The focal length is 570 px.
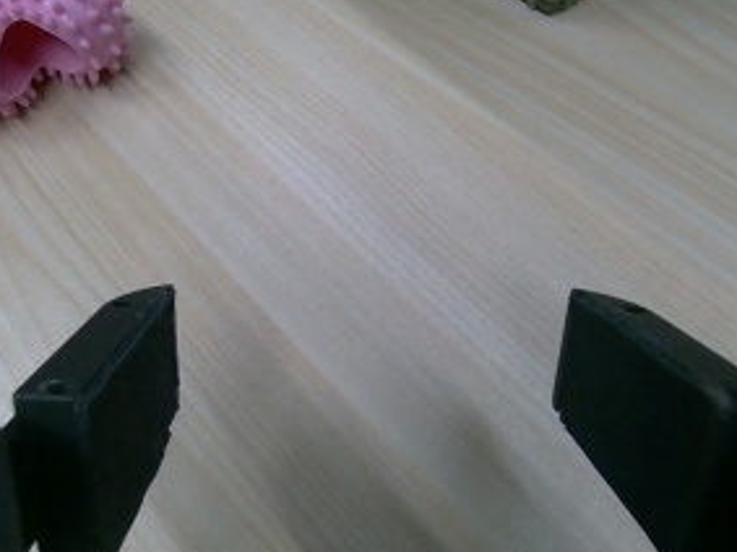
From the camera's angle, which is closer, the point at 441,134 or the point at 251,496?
the point at 251,496

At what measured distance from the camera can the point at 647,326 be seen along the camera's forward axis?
0.275ft

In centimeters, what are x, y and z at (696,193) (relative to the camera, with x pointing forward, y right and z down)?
(15.7, 8.5, -2.2)

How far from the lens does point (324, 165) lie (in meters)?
0.155

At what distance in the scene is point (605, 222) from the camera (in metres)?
0.152

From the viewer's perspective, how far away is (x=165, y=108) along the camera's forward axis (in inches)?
6.34

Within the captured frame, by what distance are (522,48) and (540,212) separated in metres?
0.057

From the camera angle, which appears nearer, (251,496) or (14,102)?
(251,496)

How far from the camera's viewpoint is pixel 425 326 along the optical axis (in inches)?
5.41

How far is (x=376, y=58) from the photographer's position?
6.79 inches

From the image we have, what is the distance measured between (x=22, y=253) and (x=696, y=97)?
191 mm

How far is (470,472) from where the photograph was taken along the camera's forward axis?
124 millimetres

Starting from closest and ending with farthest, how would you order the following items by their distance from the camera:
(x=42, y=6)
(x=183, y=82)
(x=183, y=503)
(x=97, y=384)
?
(x=97, y=384) < (x=183, y=503) < (x=42, y=6) < (x=183, y=82)

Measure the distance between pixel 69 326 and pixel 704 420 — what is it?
0.422 ft

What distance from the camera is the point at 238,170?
153mm

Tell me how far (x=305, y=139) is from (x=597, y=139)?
8.1 centimetres

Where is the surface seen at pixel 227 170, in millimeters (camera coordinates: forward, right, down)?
(153, -39, -29)

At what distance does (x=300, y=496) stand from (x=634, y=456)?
2.65 inches

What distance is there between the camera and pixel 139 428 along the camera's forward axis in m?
0.074

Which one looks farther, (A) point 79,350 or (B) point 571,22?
(B) point 571,22

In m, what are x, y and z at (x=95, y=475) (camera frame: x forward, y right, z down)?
(0.062, -0.031, 0.023)

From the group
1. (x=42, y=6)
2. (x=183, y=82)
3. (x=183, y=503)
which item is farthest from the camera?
(x=183, y=82)

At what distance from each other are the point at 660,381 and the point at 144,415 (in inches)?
2.70
